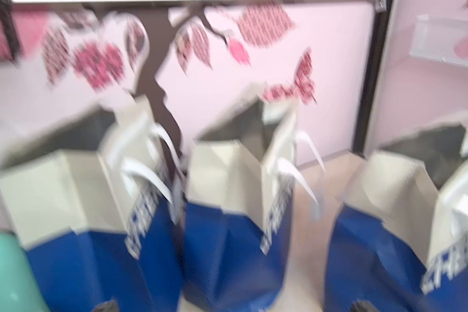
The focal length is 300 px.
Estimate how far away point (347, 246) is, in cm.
37.7
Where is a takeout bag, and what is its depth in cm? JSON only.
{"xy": [242, 174], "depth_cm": 34.1}
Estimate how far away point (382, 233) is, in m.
0.35
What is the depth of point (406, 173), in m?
0.34
